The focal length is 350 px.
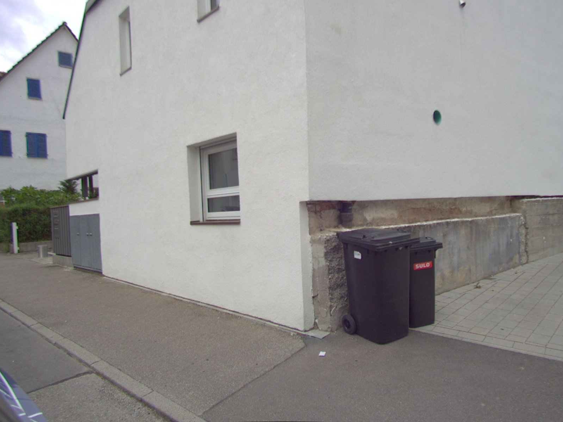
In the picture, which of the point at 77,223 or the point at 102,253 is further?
the point at 77,223

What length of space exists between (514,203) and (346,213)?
163 inches

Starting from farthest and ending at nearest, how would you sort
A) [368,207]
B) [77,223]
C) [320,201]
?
[77,223] → [368,207] → [320,201]

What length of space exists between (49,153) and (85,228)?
14.2 m

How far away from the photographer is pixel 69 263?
921 centimetres

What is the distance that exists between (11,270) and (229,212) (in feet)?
24.7

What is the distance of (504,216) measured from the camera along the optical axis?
569 centimetres

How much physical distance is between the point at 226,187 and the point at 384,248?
2638mm

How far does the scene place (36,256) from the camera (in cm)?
1236

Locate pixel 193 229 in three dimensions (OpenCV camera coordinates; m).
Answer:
(-1.27, 0.26, 5.11)

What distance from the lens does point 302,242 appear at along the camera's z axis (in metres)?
3.75

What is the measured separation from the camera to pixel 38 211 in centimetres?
1415

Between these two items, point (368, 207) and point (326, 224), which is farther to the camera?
point (368, 207)

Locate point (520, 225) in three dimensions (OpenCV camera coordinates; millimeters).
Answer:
(4066, 246, 5931)

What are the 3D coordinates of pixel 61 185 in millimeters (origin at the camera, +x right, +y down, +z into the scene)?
(-12123, -1378, 19476)

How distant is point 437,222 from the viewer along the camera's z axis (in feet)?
15.4

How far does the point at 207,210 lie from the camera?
5.38 meters

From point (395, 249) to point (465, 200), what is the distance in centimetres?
298

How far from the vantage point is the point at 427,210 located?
5003 millimetres

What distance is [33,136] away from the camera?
18765 millimetres

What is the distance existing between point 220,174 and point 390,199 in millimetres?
2662

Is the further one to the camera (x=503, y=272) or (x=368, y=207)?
(x=503, y=272)

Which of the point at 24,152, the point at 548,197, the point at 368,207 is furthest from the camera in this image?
the point at 24,152
